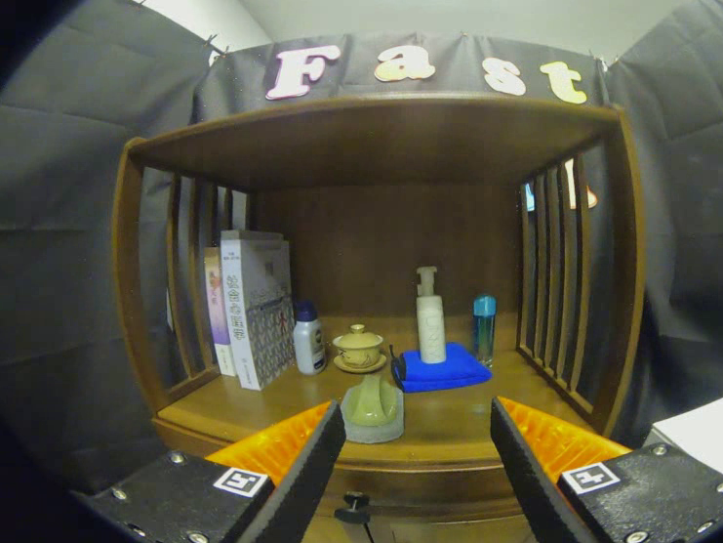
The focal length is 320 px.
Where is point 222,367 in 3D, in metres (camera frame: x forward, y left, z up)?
(0.485, 0.240, -0.183)

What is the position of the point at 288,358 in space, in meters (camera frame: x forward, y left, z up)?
(0.539, 0.134, -0.175)

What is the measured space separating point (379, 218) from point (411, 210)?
0.062 metres

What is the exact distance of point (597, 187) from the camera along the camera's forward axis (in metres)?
0.832

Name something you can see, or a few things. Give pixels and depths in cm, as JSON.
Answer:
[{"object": "countertop", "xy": [455, 422], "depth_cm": 32.7}, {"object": "drawer", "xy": [416, 490], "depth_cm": 25.1}, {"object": "pump bottle", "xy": [430, 315], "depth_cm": 49.7}, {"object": "folded blue cloth", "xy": [446, 367], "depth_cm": 45.2}, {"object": "blue bottle", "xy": [484, 325], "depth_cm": 47.1}, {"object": "wooden cabinet", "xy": [386, 315], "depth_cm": 59.7}]

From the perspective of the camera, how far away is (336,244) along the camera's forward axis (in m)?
0.608

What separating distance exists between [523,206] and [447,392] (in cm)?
38.3

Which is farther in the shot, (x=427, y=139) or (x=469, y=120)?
(x=427, y=139)

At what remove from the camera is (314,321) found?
0.500 meters

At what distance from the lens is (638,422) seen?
676 mm

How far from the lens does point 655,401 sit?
0.644 metres

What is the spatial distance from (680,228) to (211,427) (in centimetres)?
124.7

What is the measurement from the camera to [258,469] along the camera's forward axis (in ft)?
0.278

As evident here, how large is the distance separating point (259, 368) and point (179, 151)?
0.354 meters

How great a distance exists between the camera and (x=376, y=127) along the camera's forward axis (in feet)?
0.958

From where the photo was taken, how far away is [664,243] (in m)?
0.658

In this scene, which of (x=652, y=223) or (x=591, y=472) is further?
(x=652, y=223)

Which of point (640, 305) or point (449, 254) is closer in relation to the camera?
point (640, 305)
